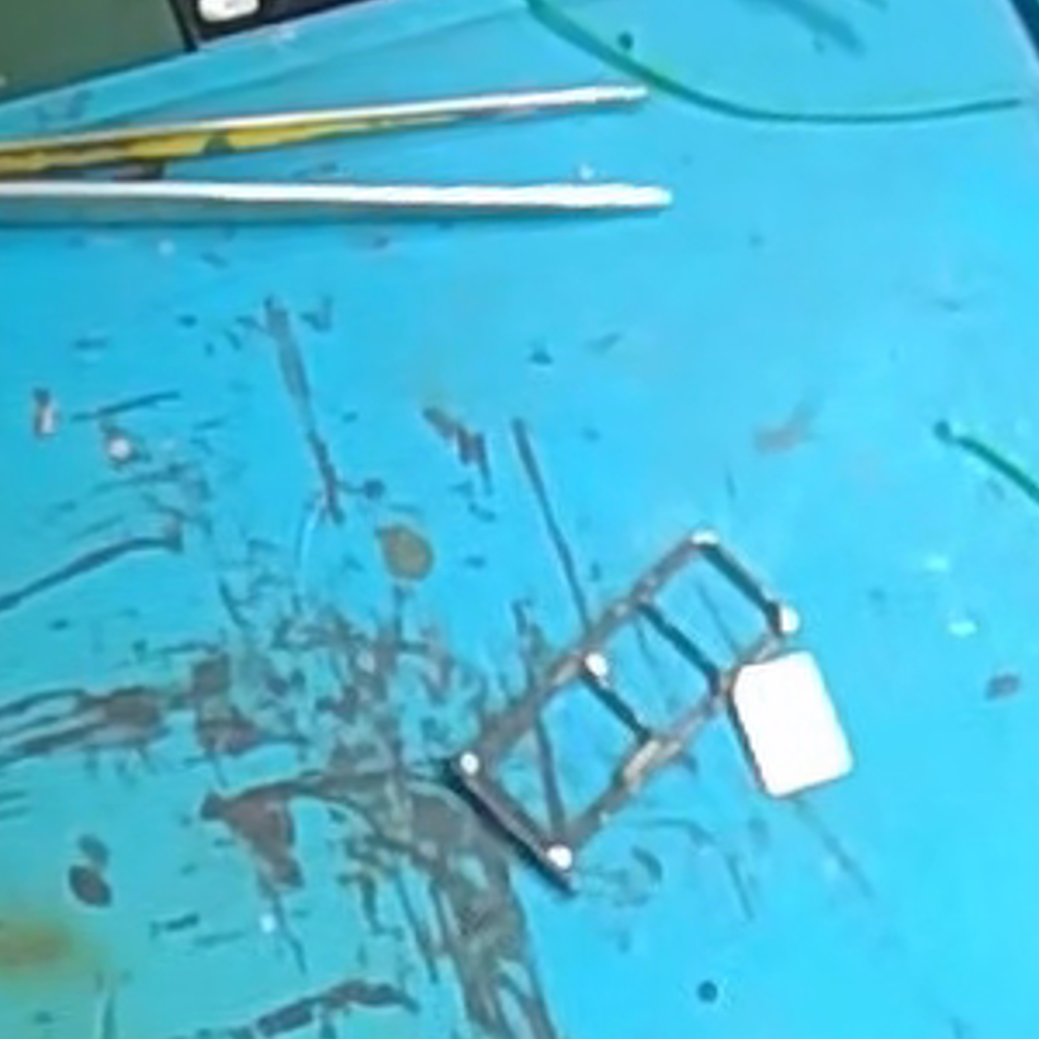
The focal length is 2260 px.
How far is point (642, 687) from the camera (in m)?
0.228
